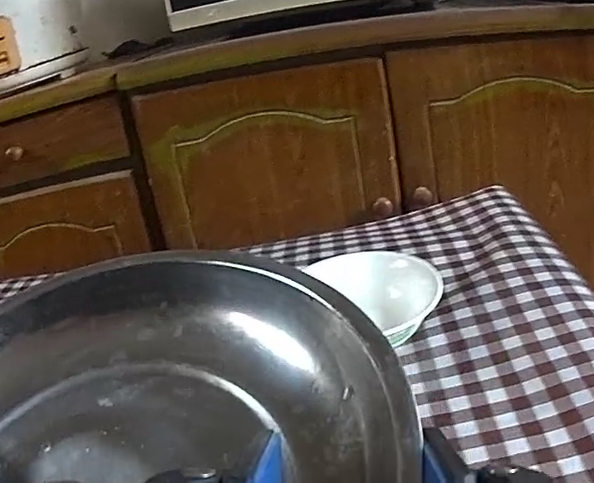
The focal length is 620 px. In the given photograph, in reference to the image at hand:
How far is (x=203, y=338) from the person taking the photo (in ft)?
0.657

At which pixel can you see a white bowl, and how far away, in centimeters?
(389, 290), 58.4 centimeters

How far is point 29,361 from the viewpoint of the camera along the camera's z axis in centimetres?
21.0

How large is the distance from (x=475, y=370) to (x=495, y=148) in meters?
0.464

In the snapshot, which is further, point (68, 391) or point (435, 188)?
point (435, 188)

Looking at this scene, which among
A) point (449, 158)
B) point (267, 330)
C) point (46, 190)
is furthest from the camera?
point (46, 190)

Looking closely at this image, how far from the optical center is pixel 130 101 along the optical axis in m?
0.881

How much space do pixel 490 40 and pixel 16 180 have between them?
76.5 cm

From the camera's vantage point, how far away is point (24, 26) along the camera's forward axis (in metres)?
0.971

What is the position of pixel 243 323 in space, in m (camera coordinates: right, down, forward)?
(-0.017, 0.026, 0.197)

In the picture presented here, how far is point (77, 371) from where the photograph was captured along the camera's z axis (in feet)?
0.679

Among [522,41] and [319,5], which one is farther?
[319,5]

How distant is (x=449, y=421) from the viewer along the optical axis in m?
0.438

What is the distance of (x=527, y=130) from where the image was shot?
842 mm

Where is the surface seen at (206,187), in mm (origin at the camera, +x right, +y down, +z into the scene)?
(-136, -82, 920)

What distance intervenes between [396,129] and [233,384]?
722mm

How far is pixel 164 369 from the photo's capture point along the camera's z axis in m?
0.199

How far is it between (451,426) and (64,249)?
0.762m

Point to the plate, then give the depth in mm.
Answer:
(139, 377), 199 mm
